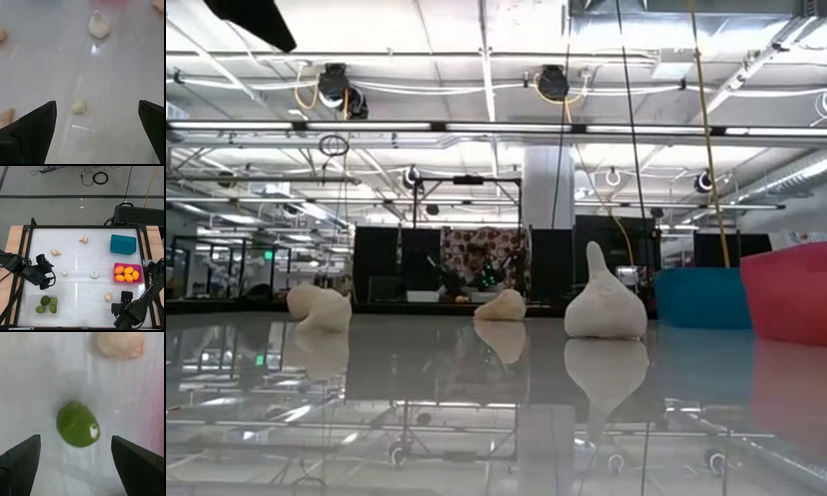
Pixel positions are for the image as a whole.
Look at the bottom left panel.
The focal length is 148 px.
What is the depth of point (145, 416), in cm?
20.6
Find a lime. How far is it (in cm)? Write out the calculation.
Position in the image: (78, 424)
Edge pixels: (61, 436), (92, 414)
Size in the image = √((92 − 61)² + (436 − 414)²) = 38 px
Real size ≈ 4.0 cm
Distance = focal length × real size / size in the image = 148 × 4.0 / 38 = 15.6 cm
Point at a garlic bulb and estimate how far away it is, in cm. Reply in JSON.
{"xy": [120, 343], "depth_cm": 13.0}
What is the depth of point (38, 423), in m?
0.188
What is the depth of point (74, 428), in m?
0.149
